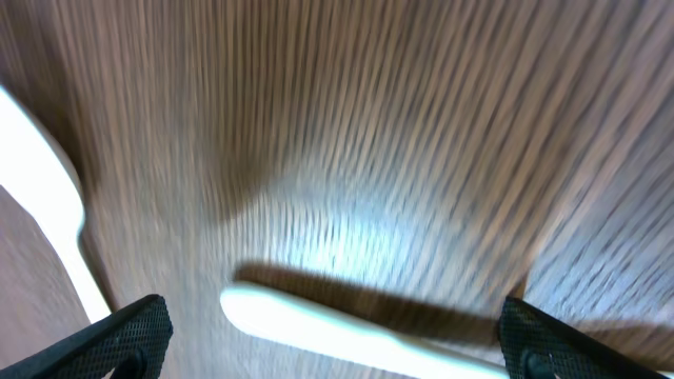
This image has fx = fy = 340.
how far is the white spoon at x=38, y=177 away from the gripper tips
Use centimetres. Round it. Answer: 11cm in a straight line.
